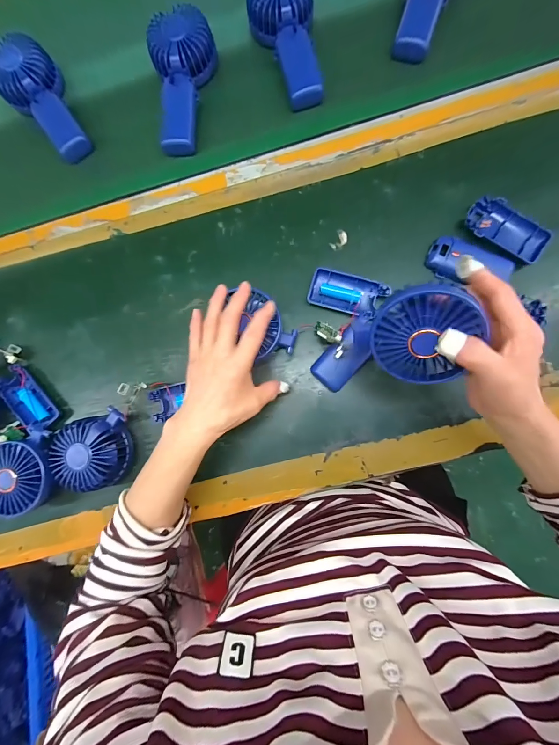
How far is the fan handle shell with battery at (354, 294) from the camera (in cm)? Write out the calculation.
Edge pixels: (313, 275), (390, 295)
Actual span ≈ 9.6 cm
Apparent span = sqrt((390 - 313)^2 + (295 - 275)^2) = 80 px
Focal length ≈ 310 px
Depth = focal length * actual span / apparent span = 310 * 9.6 / 80 = 37.2 cm
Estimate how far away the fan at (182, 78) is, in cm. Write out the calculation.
Edge pixels: (174, 6), (194, 153)
Actual span ≈ 19.1 cm
Apparent span = sqrt((194 - 174)^2 + (153 - 6)^2) = 148 px
Depth = focal length * actual span / apparent span = 310 * 19.1 / 148 = 40.0 cm
